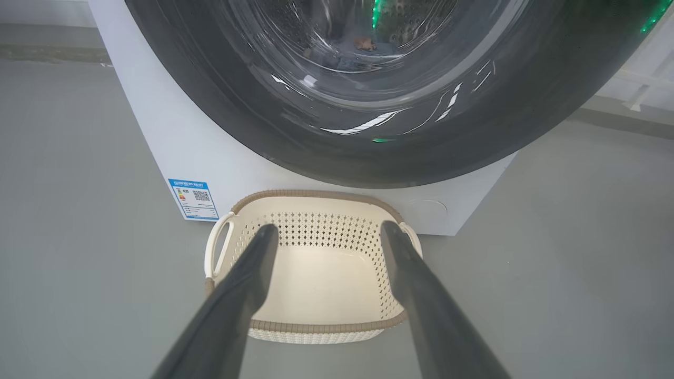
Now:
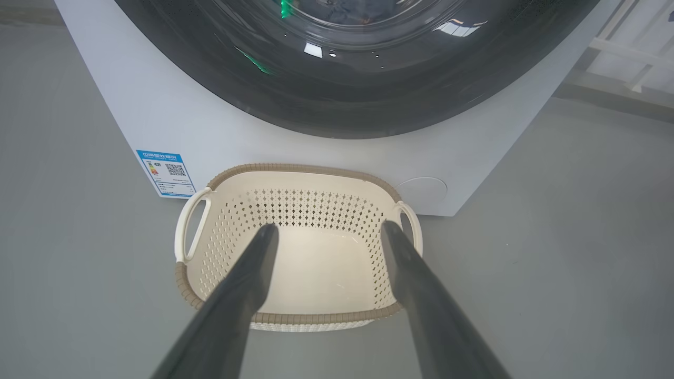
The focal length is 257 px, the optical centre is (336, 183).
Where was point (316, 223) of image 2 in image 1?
[326, 243]
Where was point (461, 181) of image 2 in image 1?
[459, 204]
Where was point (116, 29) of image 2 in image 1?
[161, 83]
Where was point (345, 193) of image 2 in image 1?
[352, 215]
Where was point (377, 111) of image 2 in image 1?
[378, 146]
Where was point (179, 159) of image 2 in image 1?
[205, 186]
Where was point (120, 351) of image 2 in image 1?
[151, 359]
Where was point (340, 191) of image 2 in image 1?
[348, 213]
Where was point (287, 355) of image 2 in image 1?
[300, 365]
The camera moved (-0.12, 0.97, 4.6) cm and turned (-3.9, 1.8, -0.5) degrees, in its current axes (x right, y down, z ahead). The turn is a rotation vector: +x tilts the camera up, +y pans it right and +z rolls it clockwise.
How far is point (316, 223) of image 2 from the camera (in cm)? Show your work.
In image 1: (326, 243)
Lens distortion: small
Corrected for the turn = (326, 243) rotated by (3.9, -1.8, 0.5) degrees = (318, 225)
Parallax in x = 318 − 316 = 2 px, too small to triangulate
Estimated depth ≈ 46.0 cm
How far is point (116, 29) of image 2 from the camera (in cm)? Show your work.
In image 1: (161, 83)
Lens distortion: too large to triangulate
Estimated depth ≈ 24.8 cm
